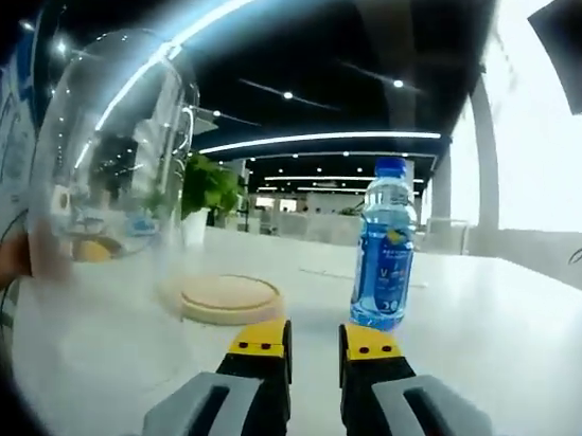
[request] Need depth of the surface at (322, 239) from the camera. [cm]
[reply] 126.0 cm.
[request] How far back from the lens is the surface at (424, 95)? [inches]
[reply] 98.4 in.
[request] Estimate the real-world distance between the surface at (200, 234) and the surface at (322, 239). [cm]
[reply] 71.7 cm.
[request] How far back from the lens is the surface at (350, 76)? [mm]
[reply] 2511 mm.
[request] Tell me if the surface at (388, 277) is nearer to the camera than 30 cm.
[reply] Yes.
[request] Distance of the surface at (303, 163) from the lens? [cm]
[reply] 465.6 cm.
